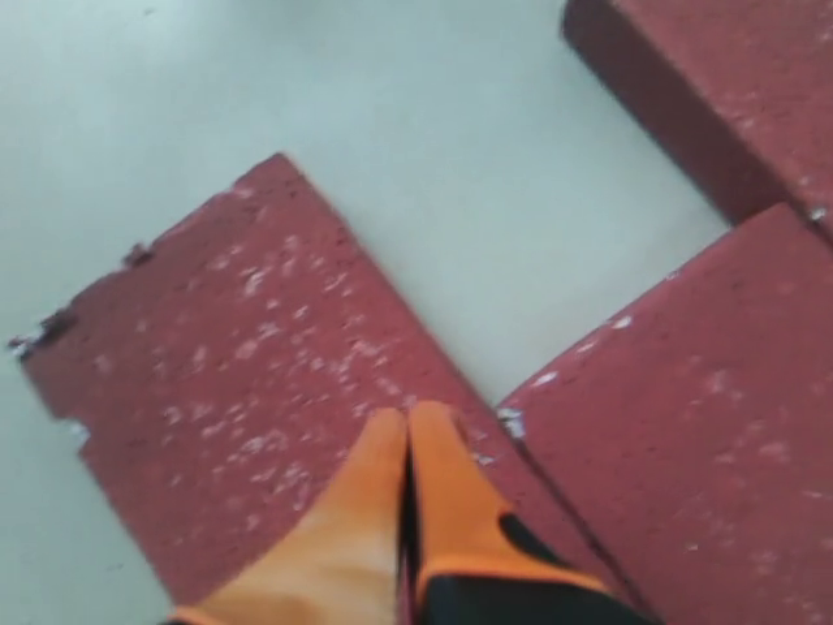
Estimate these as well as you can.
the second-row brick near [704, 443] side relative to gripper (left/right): Right
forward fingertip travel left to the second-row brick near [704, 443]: 64 millimetres
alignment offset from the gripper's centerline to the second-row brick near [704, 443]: 89 millimetres to the right, 41 millimetres down
